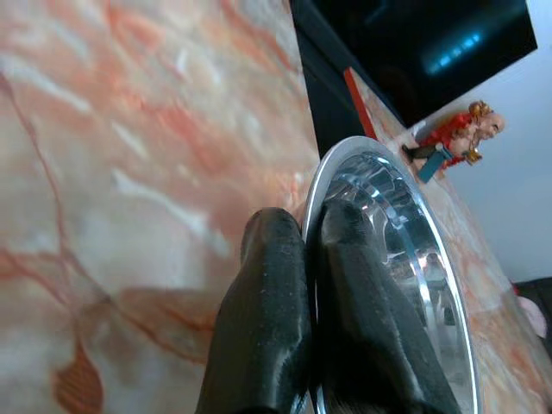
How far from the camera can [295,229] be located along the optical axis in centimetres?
8.5

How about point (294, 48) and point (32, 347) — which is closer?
point (32, 347)

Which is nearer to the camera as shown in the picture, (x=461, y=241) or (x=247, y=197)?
(x=247, y=197)

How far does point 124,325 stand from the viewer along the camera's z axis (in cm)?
13.0

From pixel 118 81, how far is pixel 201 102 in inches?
2.40

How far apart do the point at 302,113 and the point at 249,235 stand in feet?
1.024

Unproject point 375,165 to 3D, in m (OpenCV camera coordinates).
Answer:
(0.045, -0.019, 0.161)

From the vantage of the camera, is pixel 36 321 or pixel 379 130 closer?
pixel 36 321

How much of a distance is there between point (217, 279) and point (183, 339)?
1.46 inches

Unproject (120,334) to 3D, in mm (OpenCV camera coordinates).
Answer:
(-58, 47, 127)

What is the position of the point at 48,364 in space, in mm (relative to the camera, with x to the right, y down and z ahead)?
(-71, 49, 108)

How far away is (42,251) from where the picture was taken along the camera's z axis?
12.2 cm

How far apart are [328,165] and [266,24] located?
380 mm

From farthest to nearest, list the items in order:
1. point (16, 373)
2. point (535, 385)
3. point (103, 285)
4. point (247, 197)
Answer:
point (535, 385)
point (247, 197)
point (103, 285)
point (16, 373)

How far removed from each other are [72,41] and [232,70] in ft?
0.465

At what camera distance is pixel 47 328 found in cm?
11.2

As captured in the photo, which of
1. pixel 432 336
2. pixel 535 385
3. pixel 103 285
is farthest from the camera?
pixel 535 385

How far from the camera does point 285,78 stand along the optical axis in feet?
1.280

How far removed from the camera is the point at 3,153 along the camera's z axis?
0.129m

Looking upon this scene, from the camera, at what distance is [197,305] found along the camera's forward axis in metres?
0.159

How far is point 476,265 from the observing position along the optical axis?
0.687 m

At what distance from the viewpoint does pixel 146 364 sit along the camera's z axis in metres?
0.129
